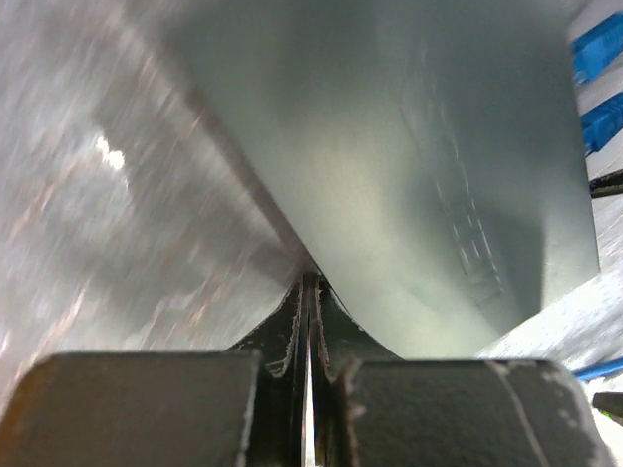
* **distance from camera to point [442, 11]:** 11.0 centimetres
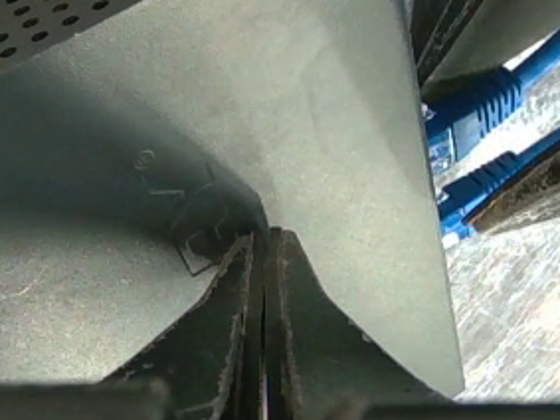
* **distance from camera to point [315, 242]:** 15.9 centimetres
